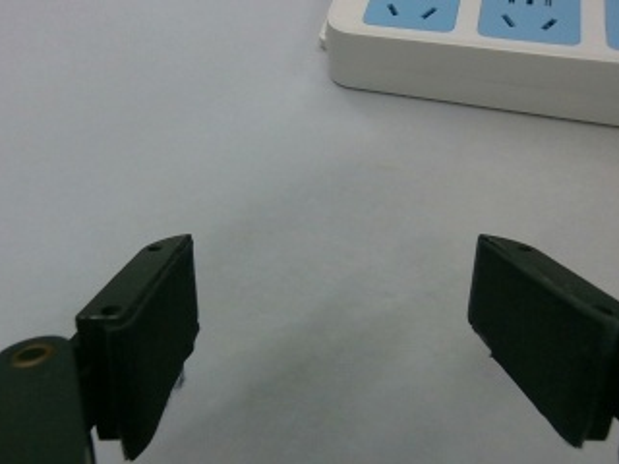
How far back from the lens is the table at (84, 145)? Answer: 0.181 meters
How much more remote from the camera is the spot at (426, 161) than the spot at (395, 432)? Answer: 0.046 meters
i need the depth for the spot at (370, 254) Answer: 0.145 meters
